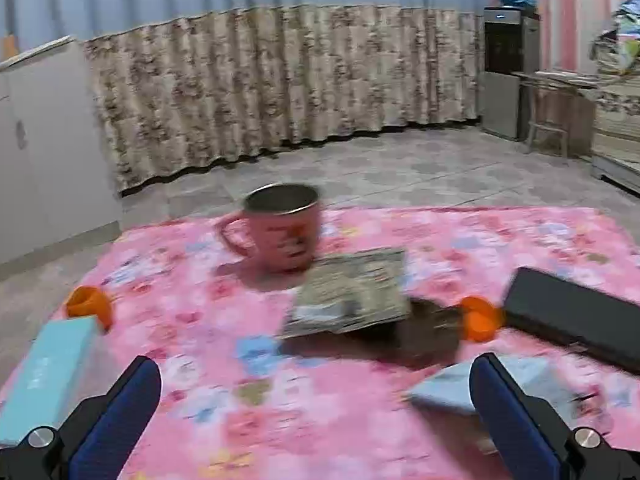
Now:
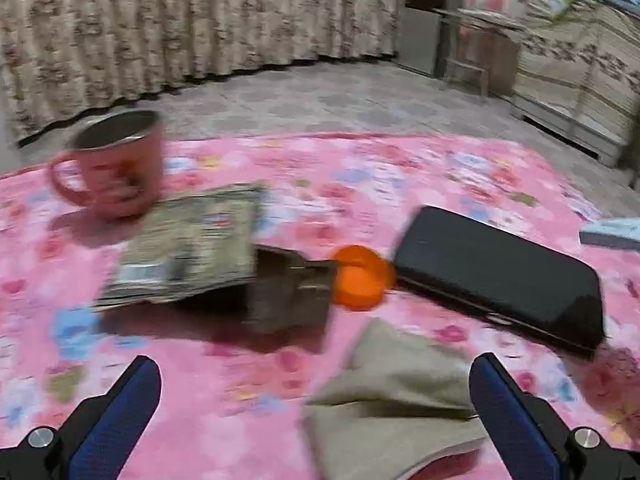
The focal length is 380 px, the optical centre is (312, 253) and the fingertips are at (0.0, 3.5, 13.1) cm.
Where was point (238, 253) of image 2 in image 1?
[393, 299]
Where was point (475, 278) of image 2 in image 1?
[560, 319]
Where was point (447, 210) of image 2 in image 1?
[538, 270]
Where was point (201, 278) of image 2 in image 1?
[367, 316]
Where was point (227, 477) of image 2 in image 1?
[391, 451]
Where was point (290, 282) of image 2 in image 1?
[429, 322]
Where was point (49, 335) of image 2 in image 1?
[234, 356]
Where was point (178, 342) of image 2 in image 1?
[349, 362]
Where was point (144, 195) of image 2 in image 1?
[305, 253]
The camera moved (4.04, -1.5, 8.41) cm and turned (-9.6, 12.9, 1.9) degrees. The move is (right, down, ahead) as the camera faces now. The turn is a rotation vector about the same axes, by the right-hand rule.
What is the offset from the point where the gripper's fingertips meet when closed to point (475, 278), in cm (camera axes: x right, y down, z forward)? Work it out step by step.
Same point in image 1: (560, 319)
Lens distortion: too large to triangulate
Depth by eye ≈ 21.9 cm
Right of the camera ≈ 10.1 cm
Down from the camera ≈ 1.5 cm
Offset = (right, down, depth) − fingertips = (10.1, 1.5, 21.9) − (0.0, 3.5, 13.1) = (10.1, -2.0, 8.8) cm
Would closing now pinch that exact spot? no
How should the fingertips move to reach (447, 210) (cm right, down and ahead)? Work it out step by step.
Same point in image 1: (538, 270)
Lens distortion: too large to triangulate
Depth by eye ≈ 27.1 cm
Right of the camera ≈ 10.1 cm
Down from the camera ≈ -3.2 cm
Offset = (right, down, depth) − fingertips = (10.1, -3.2, 27.1) − (0.0, 3.5, 13.1) = (10.1, -6.7, 14.0) cm
Would closing now pinch that exact spot? no
